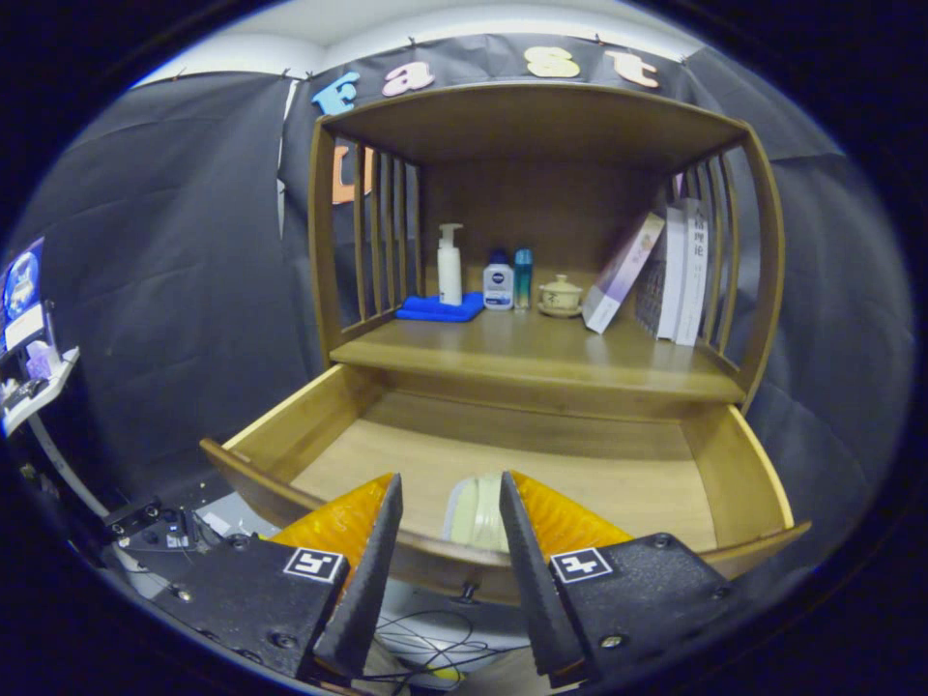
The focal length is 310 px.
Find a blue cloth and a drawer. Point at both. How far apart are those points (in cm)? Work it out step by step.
Blue cloth: pixel (420, 307), depth ≈ 56.1 cm
Drawer: pixel (664, 467), depth ≈ 29.2 cm
Difference across the image ≈ 41.2 cm
Depth difference = 56.1 - 29.2 = 26.9 cm
Straight-line distance = √(difference across the image² + depth difference²) = √(41.2² + 26.9²) = 49.2 cm
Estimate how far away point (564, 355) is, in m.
0.386
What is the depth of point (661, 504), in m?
0.239
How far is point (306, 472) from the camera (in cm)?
32.1
